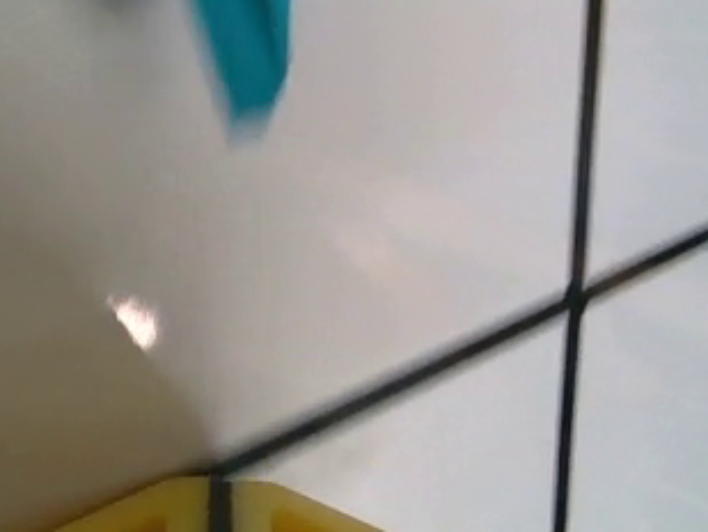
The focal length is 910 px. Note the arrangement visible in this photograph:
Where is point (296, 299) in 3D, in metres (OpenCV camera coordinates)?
(-0.006, 0.003, 0.096)

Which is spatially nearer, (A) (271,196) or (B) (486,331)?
(A) (271,196)

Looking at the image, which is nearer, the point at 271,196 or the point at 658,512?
the point at 271,196

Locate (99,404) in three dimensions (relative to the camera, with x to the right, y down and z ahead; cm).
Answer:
(-2.4, 1.3, 8.3)

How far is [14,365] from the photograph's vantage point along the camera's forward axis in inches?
2.97

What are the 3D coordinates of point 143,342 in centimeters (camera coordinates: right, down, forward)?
(-2.0, 0.7, 8.4)

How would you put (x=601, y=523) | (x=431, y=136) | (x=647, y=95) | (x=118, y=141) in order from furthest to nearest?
(x=601, y=523)
(x=647, y=95)
(x=431, y=136)
(x=118, y=141)

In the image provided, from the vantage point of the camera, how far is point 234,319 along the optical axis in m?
0.091

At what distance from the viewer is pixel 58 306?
77 millimetres

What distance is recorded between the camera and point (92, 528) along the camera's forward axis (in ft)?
0.256

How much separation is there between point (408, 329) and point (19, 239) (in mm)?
51

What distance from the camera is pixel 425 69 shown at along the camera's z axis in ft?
0.323

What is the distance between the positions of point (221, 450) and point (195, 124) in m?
0.035

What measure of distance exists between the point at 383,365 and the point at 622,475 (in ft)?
0.215

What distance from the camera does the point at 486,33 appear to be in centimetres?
10.3

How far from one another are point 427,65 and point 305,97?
1.7 centimetres

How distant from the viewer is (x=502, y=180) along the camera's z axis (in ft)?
0.370

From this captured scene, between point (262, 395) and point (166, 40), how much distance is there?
0.039 metres

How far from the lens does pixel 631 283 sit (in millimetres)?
140

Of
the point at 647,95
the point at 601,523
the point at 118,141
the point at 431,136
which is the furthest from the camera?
the point at 601,523

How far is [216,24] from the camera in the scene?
69 mm

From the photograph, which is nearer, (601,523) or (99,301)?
(99,301)

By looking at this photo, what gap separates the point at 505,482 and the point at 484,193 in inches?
1.76
